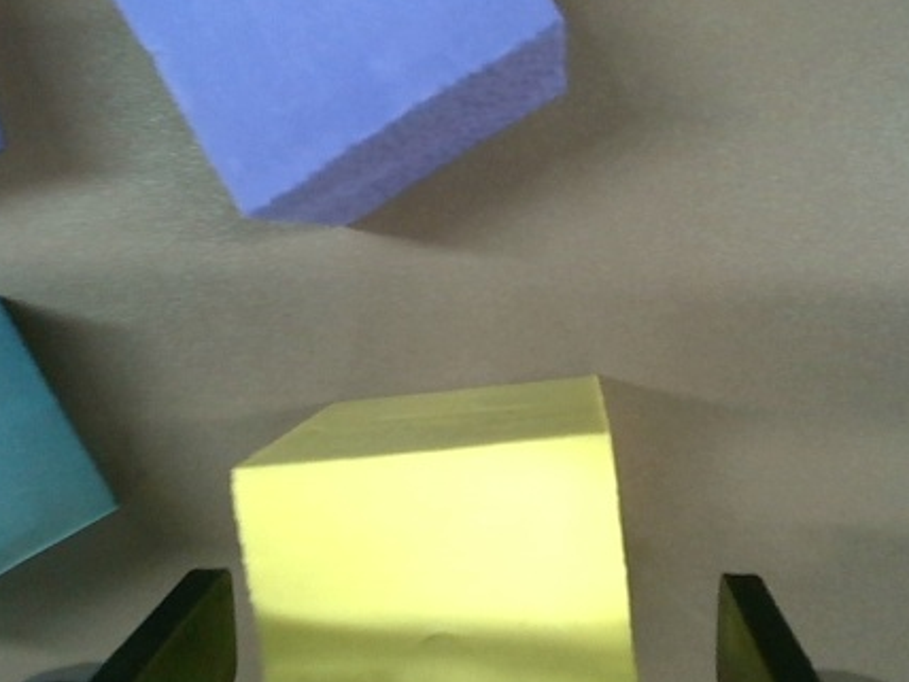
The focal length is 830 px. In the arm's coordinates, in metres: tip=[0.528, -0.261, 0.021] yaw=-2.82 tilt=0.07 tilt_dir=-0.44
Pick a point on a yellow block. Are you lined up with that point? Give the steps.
Yellow block: at (447, 606)
Spot straight below the gripper: (475, 620)
Gap right in the picture ~ 0.000 m
Gap up in the picture ~ 0.016 m
Picture right, in the arm's axes = (cos(yaw), sin(yaw)) = (cos(-2.82), sin(-2.82)) = (-0.949, -0.316)
Picture up, in the arm's axes = (-sin(yaw), cos(yaw)) = (0.316, -0.949)
Move = gap right * picture right + gap up * picture up = 0.000 * (-0.949, -0.316) + 0.016 * (0.316, -0.949) = (0.005, -0.015) m
Target = tip + move = (0.528, -0.261) + (0.005, -0.015) = (0.533, -0.276) m
Length of the move = sqrt(0.005**2 + (-0.015)**2) = 0.016 m
Lined up (within 0.02 m)? 0.016 < 0.02, so yes
